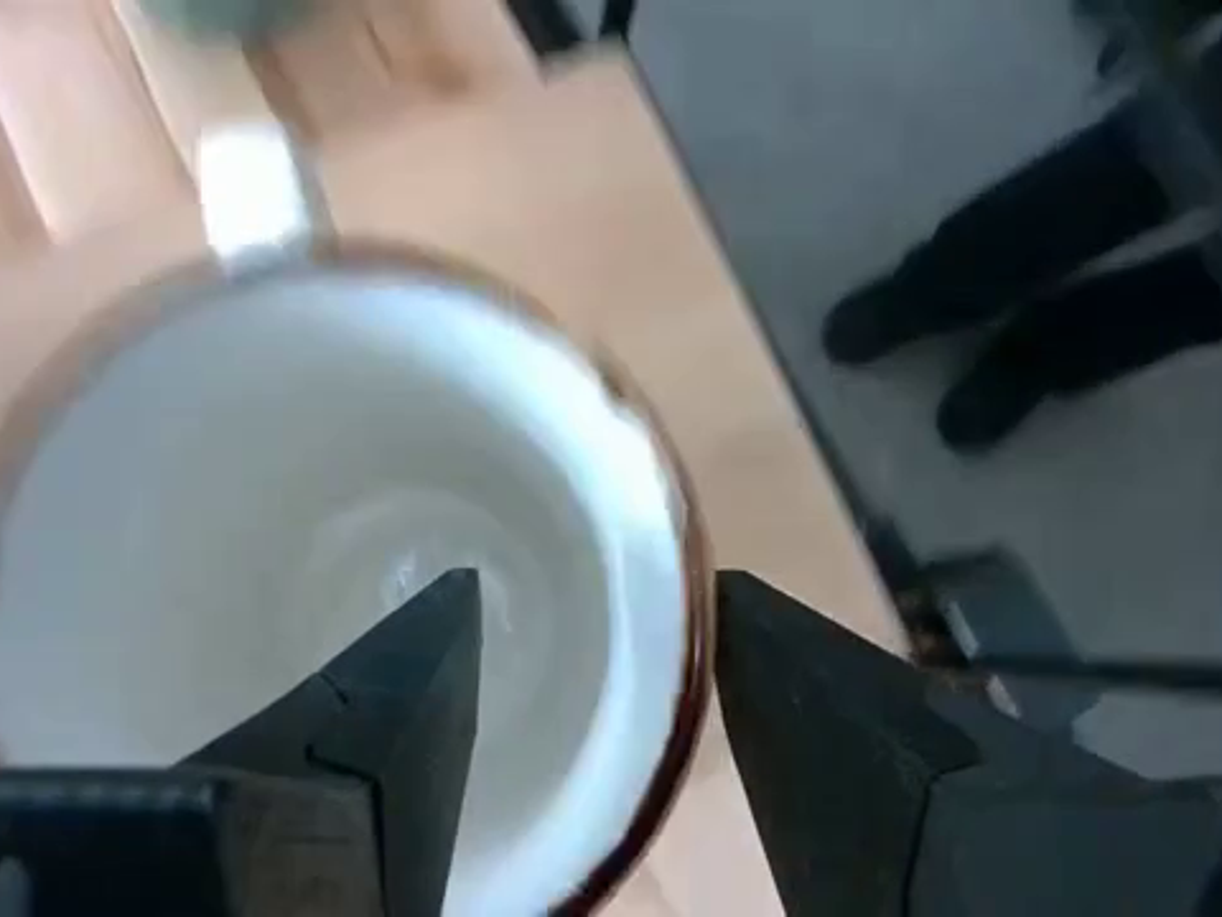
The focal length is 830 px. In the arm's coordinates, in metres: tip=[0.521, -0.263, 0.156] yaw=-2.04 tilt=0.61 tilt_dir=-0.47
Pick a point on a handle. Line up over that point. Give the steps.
Handle: at (248, 187)
Where the gripper would land: (608, 609)
Gap right in the image ≈ -0.050 m
Gap up in the image ≈ 0.059 m
Image right, in the arm's axes = (cos(yaw), sin(yaw)) = (cos(-2.04), sin(-2.04)) = (-0.452, -0.892)
Image up, in the arm's axes = (-sin(yaw), cos(yaw)) = (0.892, -0.452)
Move = gap right × image right + gap up × image up = -0.050 × (-0.452, -0.892) + 0.059 × (0.892, -0.452) = (0.075, 0.018) m
Goal = tip + move = (0.521, -0.263) + (0.075, 0.018) = (0.596, -0.245) m
Distance to move = √(0.075² + 0.018²) = 0.077 m
Lined up to begin with (within 0.02 m)? 0.077 ≥ 0.02, so no
